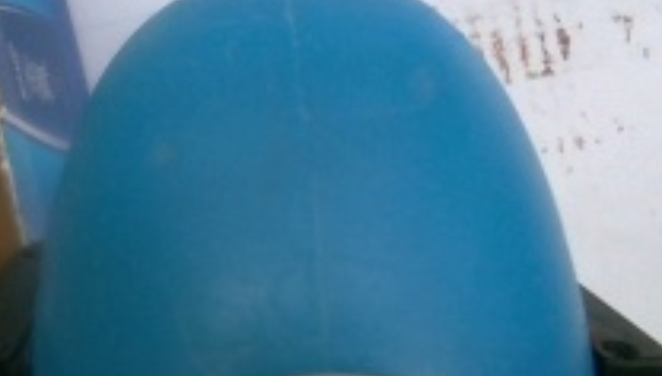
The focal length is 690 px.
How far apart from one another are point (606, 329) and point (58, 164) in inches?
9.28

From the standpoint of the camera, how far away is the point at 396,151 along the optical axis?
7.8 centimetres

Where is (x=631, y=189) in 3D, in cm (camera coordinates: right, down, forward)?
(16.3, 0.2, 41.7)

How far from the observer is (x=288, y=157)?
0.246 feet

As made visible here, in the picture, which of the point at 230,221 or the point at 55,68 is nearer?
the point at 230,221

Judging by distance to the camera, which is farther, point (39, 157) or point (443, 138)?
point (39, 157)

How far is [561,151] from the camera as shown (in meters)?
0.411

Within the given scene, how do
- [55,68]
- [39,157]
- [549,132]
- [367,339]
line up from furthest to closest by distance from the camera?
1. [549,132]
2. [55,68]
3. [39,157]
4. [367,339]

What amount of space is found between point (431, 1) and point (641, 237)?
0.577 ft

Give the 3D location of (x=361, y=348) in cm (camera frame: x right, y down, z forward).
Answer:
(0.3, 1.6, 6.8)

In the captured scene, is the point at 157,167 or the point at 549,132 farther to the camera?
the point at 549,132

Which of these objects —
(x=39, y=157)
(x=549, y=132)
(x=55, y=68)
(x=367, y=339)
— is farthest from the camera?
(x=549, y=132)

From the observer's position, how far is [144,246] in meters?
0.071

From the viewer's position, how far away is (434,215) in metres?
0.076

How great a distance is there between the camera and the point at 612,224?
16.43 inches

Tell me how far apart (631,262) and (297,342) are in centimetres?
39.2

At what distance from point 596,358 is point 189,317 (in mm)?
49

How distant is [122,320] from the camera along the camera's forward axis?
0.069m

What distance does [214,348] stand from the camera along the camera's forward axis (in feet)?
0.218

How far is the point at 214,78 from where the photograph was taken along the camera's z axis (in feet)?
0.259

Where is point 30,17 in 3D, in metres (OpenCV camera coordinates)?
(-0.126, -0.072, 0.277)

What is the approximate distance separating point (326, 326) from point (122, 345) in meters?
0.021

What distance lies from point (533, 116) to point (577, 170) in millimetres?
39
